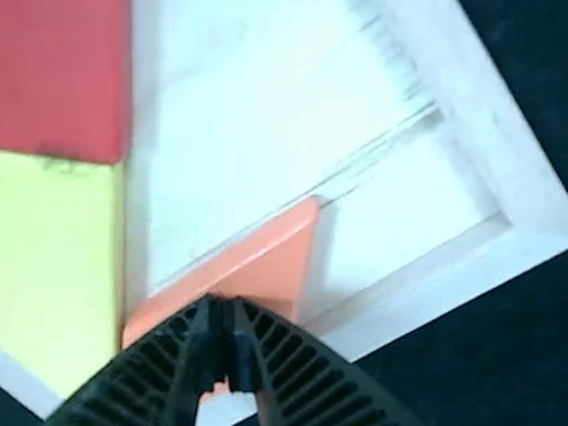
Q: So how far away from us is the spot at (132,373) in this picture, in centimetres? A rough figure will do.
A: 10 cm
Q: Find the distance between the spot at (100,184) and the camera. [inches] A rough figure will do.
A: 4 in
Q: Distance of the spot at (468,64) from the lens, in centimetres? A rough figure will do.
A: 10 cm
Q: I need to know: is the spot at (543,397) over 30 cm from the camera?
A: No
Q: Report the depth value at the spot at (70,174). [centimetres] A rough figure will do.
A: 11 cm
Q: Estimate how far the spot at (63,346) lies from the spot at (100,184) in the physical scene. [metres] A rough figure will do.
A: 0.04 m
